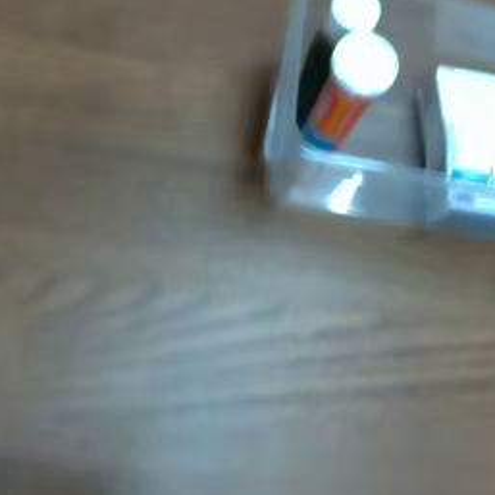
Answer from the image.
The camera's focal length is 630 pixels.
If the container located at 366,180 were pushed directly away from the centre of the photo, which way would it move in the image, right or left?
[A] right [B] left
A
Which side should I shove the container located at 366,180 from, left or right, so it slides out of the frame across the closer side edge?
[A] right [B] left
B
